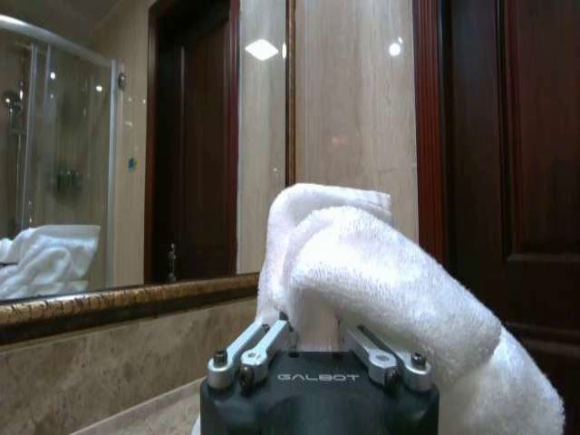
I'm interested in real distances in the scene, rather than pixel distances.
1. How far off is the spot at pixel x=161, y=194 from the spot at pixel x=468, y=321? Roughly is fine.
172 centimetres
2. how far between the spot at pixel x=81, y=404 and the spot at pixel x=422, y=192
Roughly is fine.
82 centimetres
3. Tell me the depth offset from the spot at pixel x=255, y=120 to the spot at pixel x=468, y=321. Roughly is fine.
-105 centimetres
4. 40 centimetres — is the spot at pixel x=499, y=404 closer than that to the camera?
Yes
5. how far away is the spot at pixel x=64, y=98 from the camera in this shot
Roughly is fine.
176 centimetres
